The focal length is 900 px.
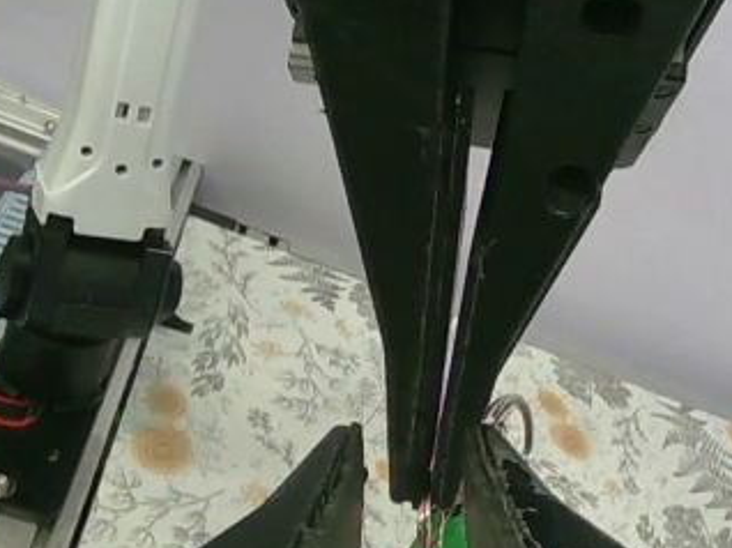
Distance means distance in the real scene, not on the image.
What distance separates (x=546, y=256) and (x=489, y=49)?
35mm

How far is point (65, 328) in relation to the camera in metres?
0.487

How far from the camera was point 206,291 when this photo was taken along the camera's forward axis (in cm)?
70.5

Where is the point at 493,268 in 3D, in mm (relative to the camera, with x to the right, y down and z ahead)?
(21, -1, 148)

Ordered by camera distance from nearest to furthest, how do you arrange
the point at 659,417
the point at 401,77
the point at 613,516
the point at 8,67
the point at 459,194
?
the point at 401,77, the point at 459,194, the point at 613,516, the point at 8,67, the point at 659,417

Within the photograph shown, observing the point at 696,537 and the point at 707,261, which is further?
the point at 707,261

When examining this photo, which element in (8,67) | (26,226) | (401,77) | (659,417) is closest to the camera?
(401,77)

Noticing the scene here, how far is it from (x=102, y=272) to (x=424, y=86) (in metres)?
0.380

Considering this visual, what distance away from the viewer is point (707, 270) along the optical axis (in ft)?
2.837

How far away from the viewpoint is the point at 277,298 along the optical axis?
0.735 meters

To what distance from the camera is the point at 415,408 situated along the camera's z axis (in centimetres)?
16.5

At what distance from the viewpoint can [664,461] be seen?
2.593 feet

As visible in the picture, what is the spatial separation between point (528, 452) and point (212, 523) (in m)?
0.277

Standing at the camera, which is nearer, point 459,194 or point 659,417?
point 459,194

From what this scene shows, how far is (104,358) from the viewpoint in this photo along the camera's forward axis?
543mm

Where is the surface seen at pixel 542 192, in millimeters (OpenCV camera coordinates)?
(27, -12, 138)

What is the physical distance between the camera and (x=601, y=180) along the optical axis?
0.445 feet

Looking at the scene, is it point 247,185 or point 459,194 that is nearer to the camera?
point 459,194

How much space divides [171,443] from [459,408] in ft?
1.467

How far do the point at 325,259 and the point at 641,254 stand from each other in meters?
0.303

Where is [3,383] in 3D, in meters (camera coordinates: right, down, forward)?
(-0.216, 0.066, 0.547)

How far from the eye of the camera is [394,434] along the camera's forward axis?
0.170m

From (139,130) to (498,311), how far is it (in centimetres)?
33.8
